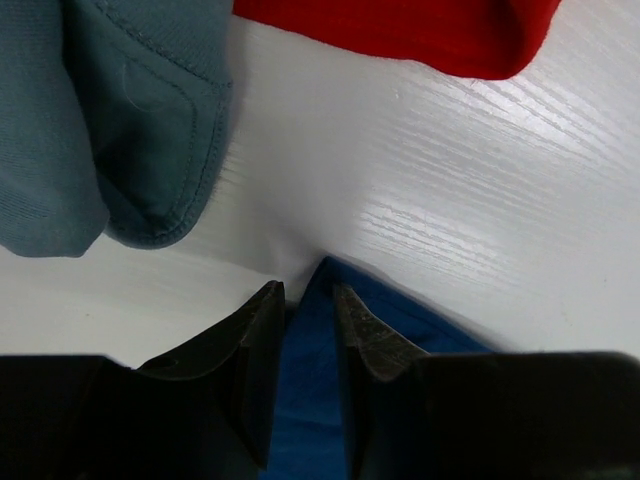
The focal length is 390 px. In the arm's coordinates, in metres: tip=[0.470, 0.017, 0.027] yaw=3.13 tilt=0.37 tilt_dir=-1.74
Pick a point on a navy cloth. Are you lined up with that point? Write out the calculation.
Navy cloth: pixel (307, 444)
Where the gripper would land: (306, 272)
Offset right in the image: about -0.004 m
Offset up in the image: about -0.120 m
Image right, in the arm's axes = (cos(yaw), sin(yaw)) = (cos(3.13), sin(3.13)) = (-1.000, 0.012)
Image up, in the arm's axes = (-sin(yaw), cos(yaw)) = (-0.012, -1.000)
Move = offset right * image right + offset up * image up = -0.004 * (-1.000, 0.012) + (-0.120) * (-0.012, -1.000) = (0.005, 0.120) m
Target = tip + move = (0.470, 0.017) + (0.005, 0.120) = (0.475, 0.137) m
Distance to move = sqrt(0.005^2 + 0.120^2) = 0.120 m
Lined up (within 0.02 m)? 0.120 >= 0.02, so no
